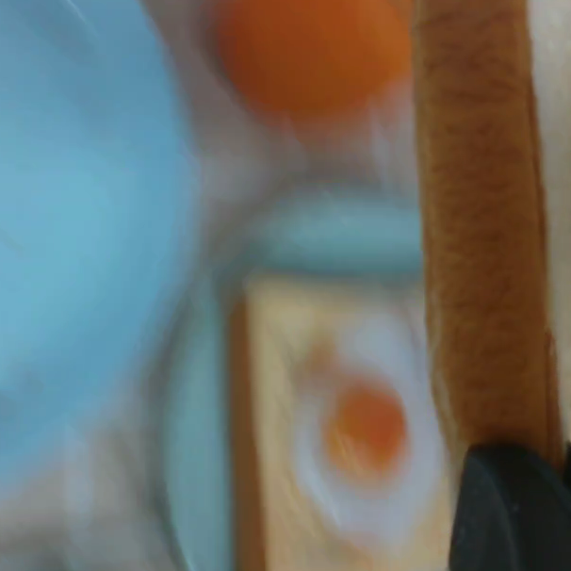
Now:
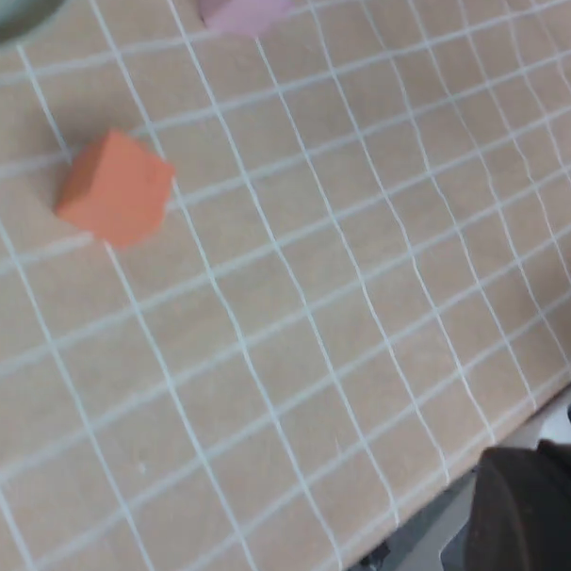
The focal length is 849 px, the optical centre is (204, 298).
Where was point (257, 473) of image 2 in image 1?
out of view
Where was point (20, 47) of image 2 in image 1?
out of view
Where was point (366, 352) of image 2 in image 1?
out of view
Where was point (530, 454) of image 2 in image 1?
on the gripper
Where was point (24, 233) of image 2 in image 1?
out of view
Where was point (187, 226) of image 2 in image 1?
out of view
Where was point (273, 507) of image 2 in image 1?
out of view
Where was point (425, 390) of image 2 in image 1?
out of view
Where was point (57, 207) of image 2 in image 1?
out of view
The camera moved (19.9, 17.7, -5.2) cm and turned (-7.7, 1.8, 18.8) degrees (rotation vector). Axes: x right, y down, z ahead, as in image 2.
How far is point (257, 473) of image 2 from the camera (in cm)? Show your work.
Match in image 1: out of view, so can't triangulate
Depth ≈ 41.8 cm
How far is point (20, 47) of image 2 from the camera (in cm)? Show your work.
Match in image 1: out of view, so can't triangulate
Depth ≈ 40.0 cm
